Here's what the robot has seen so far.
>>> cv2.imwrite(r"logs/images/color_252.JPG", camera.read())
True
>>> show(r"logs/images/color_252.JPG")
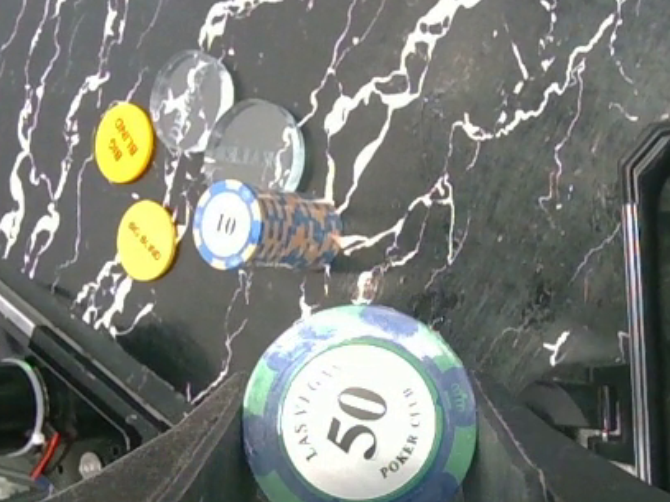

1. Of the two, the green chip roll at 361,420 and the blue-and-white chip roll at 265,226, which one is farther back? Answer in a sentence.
Measured from the camera, the farther of the green chip roll at 361,420 and the blue-and-white chip roll at 265,226 is the blue-and-white chip roll.
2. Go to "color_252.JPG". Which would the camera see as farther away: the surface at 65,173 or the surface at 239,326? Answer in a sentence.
As for the surface at 65,173 and the surface at 239,326, the farther away is the surface at 65,173.
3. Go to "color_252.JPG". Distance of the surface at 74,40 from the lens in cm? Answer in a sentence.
Measured from the camera, the surface at 74,40 is 49.1 cm away.
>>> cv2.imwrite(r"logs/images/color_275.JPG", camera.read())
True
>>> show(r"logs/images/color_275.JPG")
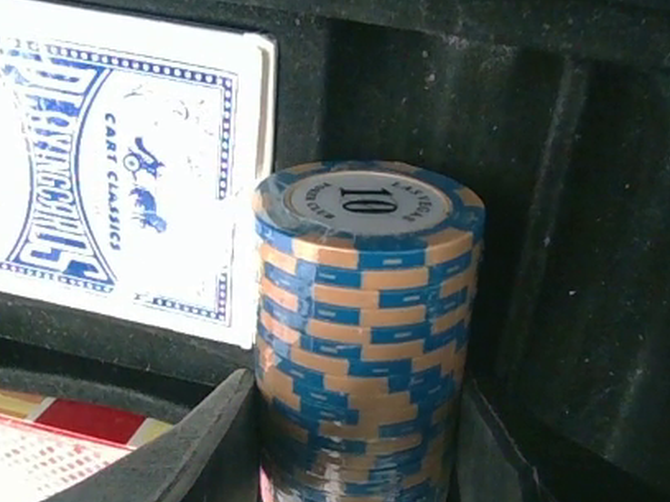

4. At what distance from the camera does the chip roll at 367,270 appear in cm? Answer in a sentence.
The chip roll at 367,270 has a depth from the camera of 10.6 cm.
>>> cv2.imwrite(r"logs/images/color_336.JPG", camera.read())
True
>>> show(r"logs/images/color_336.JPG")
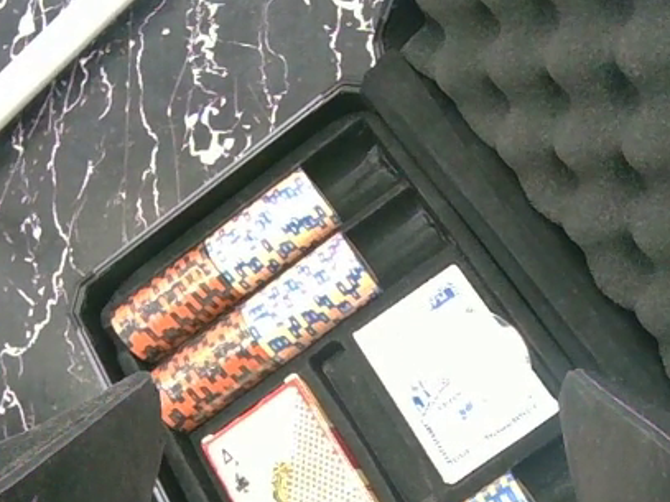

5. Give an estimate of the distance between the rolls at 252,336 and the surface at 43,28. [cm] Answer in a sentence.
In the real scene, the rolls at 252,336 and the surface at 43,28 are separated by 31.8 cm, point to point.
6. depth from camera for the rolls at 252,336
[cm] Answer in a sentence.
The rolls at 252,336 appear at a camera distance of 37.0 cm.
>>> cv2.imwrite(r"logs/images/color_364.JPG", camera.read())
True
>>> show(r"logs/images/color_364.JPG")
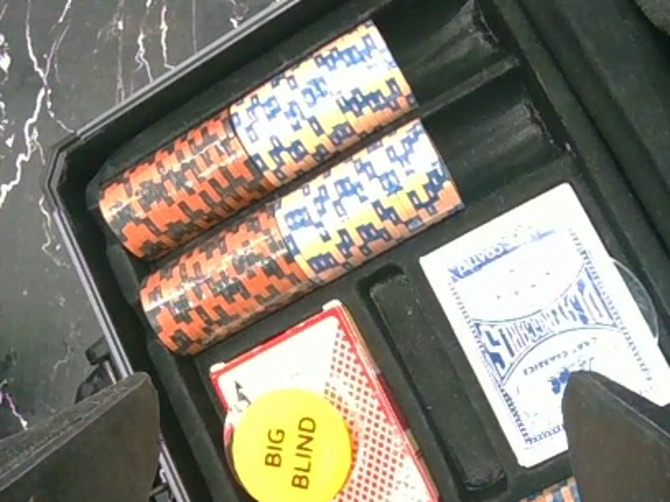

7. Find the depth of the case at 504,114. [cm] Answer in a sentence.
The case at 504,114 appears at a camera distance of 28.6 cm.
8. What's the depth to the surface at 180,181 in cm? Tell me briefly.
The depth of the surface at 180,181 is 29.5 cm.
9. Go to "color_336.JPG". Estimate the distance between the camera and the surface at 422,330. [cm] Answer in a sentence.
Measured from the camera, the surface at 422,330 is 36.2 cm away.
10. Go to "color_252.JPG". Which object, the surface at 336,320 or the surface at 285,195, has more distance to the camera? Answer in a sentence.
Comparing the surface at 336,320 with the surface at 285,195, the object at greater depth is the surface at 285,195.
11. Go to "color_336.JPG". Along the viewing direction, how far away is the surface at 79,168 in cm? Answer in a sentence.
From the lens, the surface at 79,168 is about 49.6 cm away.
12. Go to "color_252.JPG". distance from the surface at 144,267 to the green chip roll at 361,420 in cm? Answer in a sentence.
As the crow flies, the surface at 144,267 to the green chip roll at 361,420 is 34.3 cm.
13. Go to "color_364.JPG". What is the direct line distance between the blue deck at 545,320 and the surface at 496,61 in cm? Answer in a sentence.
The segment joining the blue deck at 545,320 and the surface at 496,61 has a length of 10.5 cm.
